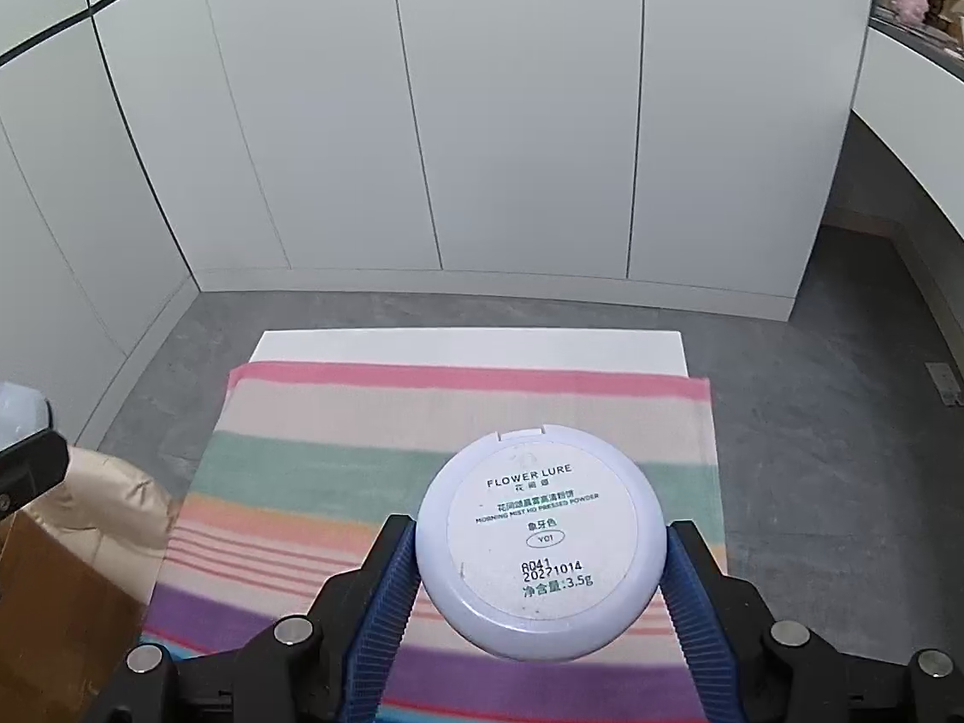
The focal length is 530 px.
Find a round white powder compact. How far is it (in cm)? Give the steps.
Pixel: (540, 553)
Edge pixels: (417, 543), (665, 543)
Span in pixels = 665 - 417 = 248 px
Actual span ≈ 5.3 cm
Depth = focal length · actual span / span in pixels = 530 · 5.3 / 248 = 11.3 cm
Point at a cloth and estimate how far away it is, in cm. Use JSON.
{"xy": [380, 454], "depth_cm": 51.8}
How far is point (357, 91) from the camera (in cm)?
95.5
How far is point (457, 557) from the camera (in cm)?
10.6
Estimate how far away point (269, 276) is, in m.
1.407
